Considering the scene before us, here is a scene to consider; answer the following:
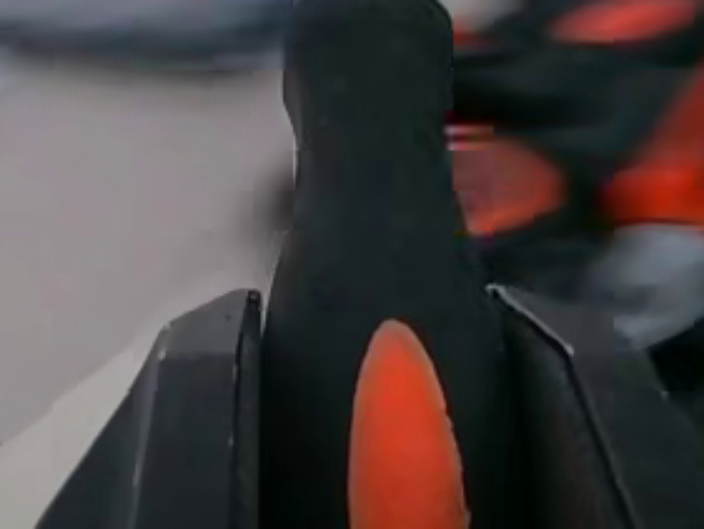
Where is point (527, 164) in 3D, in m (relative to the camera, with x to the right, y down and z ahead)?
(0.045, -0.026, 0.263)

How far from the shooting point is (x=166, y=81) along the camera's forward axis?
1.263ft

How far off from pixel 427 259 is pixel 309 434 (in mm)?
19

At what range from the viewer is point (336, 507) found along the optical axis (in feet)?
0.237

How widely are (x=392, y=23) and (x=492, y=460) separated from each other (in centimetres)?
5.0

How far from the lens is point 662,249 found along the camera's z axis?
0.235 metres

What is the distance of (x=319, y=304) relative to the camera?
83mm

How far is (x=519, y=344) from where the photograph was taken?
84 millimetres

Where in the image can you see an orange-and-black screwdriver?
[382,497]

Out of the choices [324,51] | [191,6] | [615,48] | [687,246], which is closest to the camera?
[324,51]

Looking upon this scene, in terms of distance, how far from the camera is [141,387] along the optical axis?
75 mm

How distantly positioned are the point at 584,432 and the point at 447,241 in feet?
0.082

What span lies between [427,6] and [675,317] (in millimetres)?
132

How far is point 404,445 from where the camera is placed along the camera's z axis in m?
0.073

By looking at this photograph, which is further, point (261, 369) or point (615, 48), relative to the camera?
point (615, 48)

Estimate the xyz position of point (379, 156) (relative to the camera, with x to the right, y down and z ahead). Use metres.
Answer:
(0.002, -0.010, 0.094)

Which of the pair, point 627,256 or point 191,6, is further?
point 191,6

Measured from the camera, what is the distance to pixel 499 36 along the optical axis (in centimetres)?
31.4
